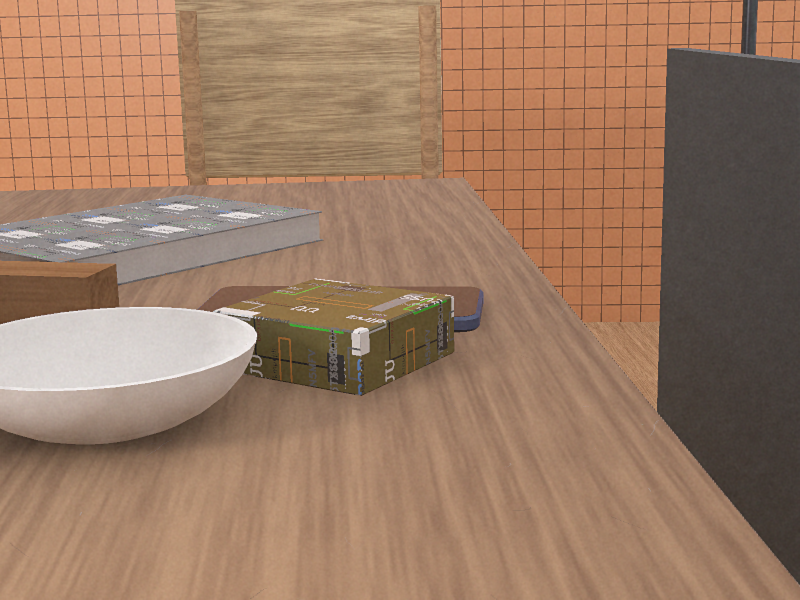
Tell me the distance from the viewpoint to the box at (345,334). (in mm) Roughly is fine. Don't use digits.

Five hundred twenty-four millimetres.

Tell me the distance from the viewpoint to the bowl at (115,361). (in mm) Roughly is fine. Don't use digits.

Five hundred forty-three millimetres.

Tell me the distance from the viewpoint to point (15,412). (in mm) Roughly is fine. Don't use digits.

Four hundred forty-two millimetres.

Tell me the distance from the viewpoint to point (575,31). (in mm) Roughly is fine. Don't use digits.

Three thousand eighty-four millimetres.

